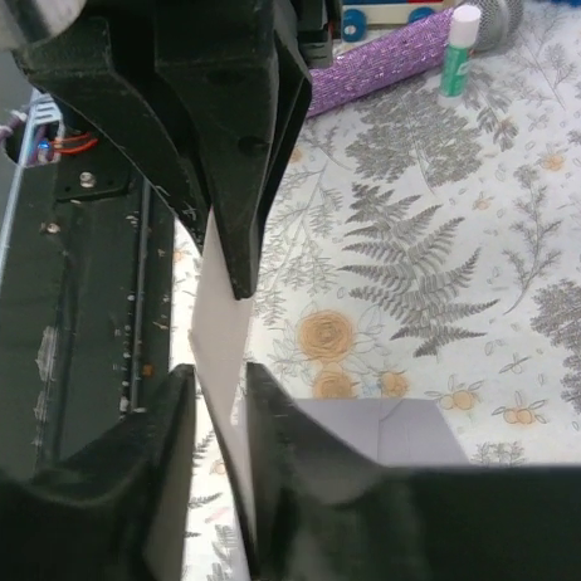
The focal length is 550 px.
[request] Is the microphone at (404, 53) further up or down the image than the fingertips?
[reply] In the image, the microphone at (404, 53) appears further up.
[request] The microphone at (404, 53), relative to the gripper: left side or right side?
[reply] Right, as far as I can tell.
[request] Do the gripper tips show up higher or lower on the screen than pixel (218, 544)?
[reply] The gripper tips are higher in the camera image.
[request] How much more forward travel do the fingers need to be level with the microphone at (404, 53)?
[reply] Looks like 375 millimetres.
